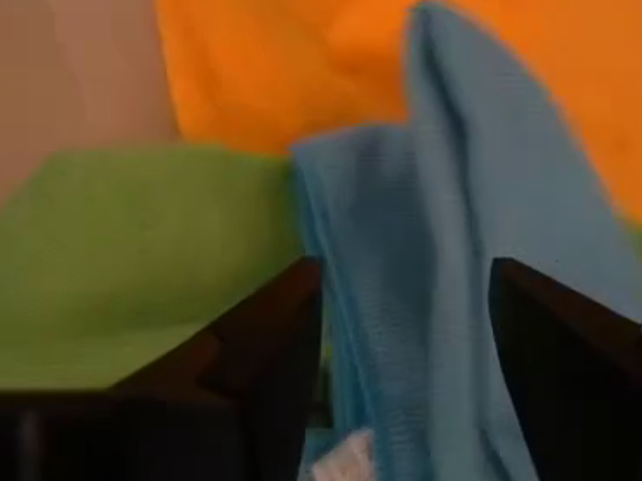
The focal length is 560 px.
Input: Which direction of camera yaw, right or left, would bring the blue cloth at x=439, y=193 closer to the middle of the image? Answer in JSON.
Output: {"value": "right"}
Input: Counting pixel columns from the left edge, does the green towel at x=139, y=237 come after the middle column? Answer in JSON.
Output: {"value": "no"}
